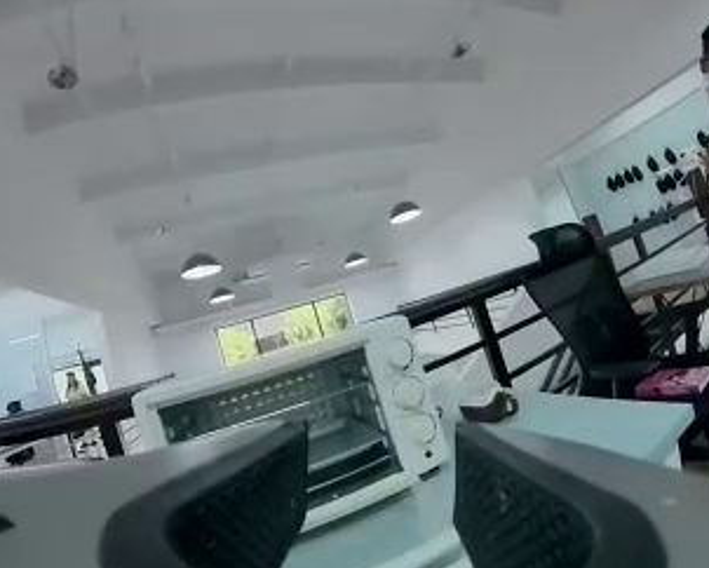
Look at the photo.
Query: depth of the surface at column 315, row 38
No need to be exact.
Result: 3.0 m.
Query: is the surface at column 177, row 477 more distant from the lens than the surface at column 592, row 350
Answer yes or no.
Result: No.
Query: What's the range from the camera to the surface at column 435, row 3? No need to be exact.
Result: 2.8 m.
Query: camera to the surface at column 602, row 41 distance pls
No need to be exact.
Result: 2.8 m.
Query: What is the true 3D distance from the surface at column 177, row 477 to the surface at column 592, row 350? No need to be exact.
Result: 1.5 m.
